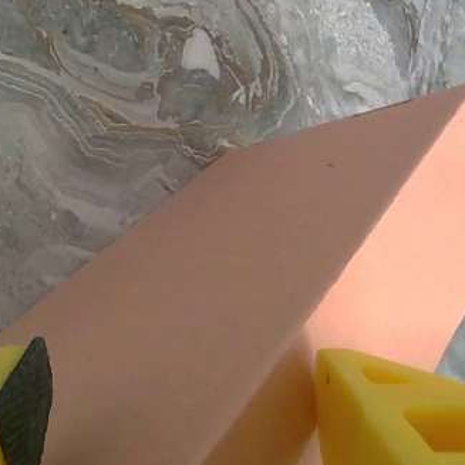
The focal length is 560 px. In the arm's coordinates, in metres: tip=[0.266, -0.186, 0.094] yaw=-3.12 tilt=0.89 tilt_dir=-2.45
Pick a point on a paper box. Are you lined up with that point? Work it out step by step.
Paper box: at (351, 232)
Where the gripper would land, going straight down: (175, 378)
Offset right in the image ≈ 0.044 m
Offset up in the image ≈ 0.023 m
Image right, in the arm's axes = (cos(yaw), sin(yaw)) = (cos(-3.12), sin(-3.12)) = (-1.000, -0.022)
Image up, in the arm's axes = (-sin(yaw), cos(yaw)) = (0.022, -1.000)
Move = offset right · image right + offset up · image up = 0.044 · (-1.000, -0.022) + 0.023 · (0.022, -1.000) = (-0.043, -0.024) m
Target = tip + move = (0.266, -0.186) + (-0.043, -0.024) = (0.223, -0.210) m
Distance to move = √((-0.043)² + (-0.024)²) = 0.049 m
Lined up (within 0.02 m)? 0.049 ≥ 0.02, so no
